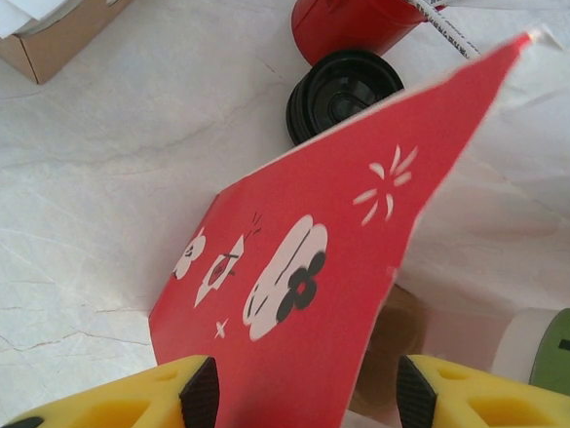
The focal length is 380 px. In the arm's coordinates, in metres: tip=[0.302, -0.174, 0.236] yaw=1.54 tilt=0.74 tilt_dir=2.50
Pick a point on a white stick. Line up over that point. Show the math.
White stick: pixel (437, 19)
Going straight down, the gripper lands at: (307, 375)
Offset right in the picture ≈ 0.129 m
Offset up in the picture ≈ 0.184 m
Picture right, in the arm's axes = (cos(yaw), sin(yaw)) = (cos(1.54), sin(1.54)) = (0.031, 1.000)
Picture up, in the arm's axes = (-sin(yaw), cos(yaw)) = (-1.000, 0.031)
Move = offset right × picture right + offset up × picture up = 0.129 × (0.031, 1.000) + 0.184 × (-1.000, 0.031) = (-0.180, 0.135) m
Goal = tip + move = (0.302, -0.174) + (-0.180, 0.135) = (0.122, -0.039) m
Length of the move = √((-0.180)² + 0.135²) = 0.225 m
Lined up before the move (within 0.02 m)? 0.225 ≥ 0.02, so no
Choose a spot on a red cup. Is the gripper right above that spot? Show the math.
Red cup: pixel (330, 23)
Going straight down, the gripper lands at: (307, 375)
Offset right in the picture ≈ 0.104 m
Offset up in the picture ≈ 0.227 m
Picture right, in the arm's axes = (cos(yaw), sin(yaw)) = (cos(1.54), sin(1.54)) = (0.031, 1.000)
Picture up, in the arm's axes = (-sin(yaw), cos(yaw)) = (-1.000, 0.031)
Move = offset right × picture right + offset up × picture up = 0.104 × (0.031, 1.000) + 0.227 × (-1.000, 0.031) = (-0.224, 0.111) m
Goal = tip + move = (0.302, -0.174) + (-0.224, 0.111) = (0.078, -0.063) m
Length of the move = √((-0.224)² + 0.111²) = 0.250 m
Lined up (within 0.02 m)? 0.250 ≥ 0.02, so no
